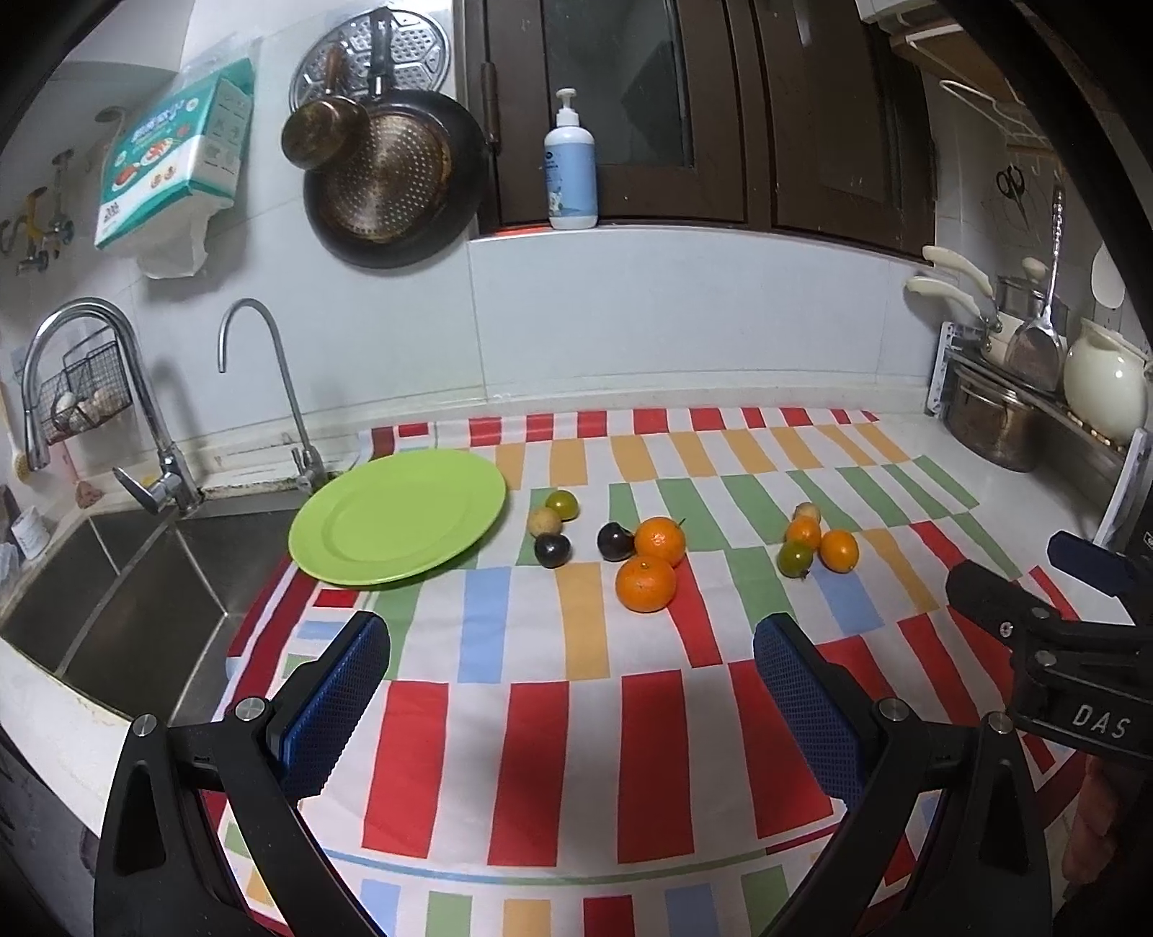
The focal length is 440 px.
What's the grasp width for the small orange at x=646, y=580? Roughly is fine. 4 centimetres
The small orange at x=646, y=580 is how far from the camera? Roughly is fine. 29 centimetres
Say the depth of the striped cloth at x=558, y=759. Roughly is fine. 21 centimetres
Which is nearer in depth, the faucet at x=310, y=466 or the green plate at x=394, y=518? the green plate
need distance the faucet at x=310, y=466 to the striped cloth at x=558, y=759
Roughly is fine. 44 centimetres
